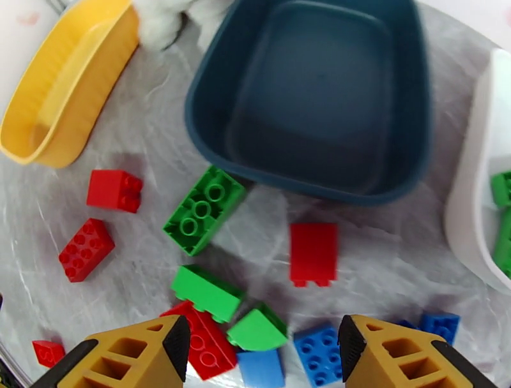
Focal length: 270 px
left or right of the gripper, the white tray at <472, 216>? Tell me briefly.
For the white tray at <472, 216>, it's right.

In which lateral direction, left or right, does the yellow container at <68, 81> sit relative to the gripper? Tell me briefly.
Easy: left.

What distance lies between the green brick at <211, 295> and the tips of the gripper in centimetres? Tell me briefly.
The green brick at <211, 295> is 9.2 centimetres away.

Still short of the yellow container after the jaws advance 36 centimetres straight ahead?
no

Ignoring left-right and up-down, how far ahead of the fingers along the tool axis is the white tray at <472, 216> in centimetres? Tell me briefly.
Roughly 5.5 centimetres.

